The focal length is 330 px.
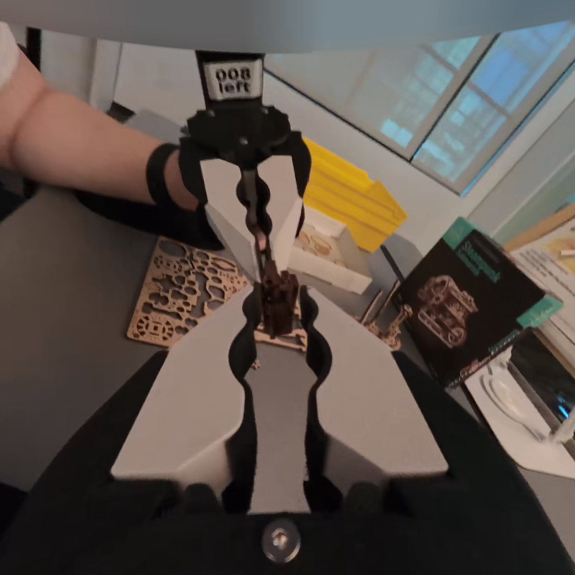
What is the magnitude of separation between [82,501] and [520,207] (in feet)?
12.21

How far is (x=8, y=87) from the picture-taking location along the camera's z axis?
311mm

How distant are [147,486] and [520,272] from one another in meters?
0.45

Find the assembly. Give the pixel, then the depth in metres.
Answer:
(278, 302), 0.138 metres

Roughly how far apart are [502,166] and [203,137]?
12.353 feet

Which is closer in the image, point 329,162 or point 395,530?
point 395,530

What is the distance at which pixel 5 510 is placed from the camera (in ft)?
0.46

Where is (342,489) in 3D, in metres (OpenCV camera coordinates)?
(0.013, 0.046, 0.070)

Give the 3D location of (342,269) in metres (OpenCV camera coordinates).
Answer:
(0.084, -0.026, 0.500)

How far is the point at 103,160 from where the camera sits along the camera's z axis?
34.1 centimetres

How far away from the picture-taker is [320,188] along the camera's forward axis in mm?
611

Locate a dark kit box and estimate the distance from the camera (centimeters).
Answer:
(472, 302), 43.3 centimeters

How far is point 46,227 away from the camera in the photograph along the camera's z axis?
317 millimetres

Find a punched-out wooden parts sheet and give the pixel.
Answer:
(177, 302)

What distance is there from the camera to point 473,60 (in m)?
2.75

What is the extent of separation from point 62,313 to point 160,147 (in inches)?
7.54

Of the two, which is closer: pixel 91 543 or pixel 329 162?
pixel 91 543

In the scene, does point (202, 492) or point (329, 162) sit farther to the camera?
point (329, 162)

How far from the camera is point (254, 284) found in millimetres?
131

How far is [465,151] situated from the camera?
3.17 metres
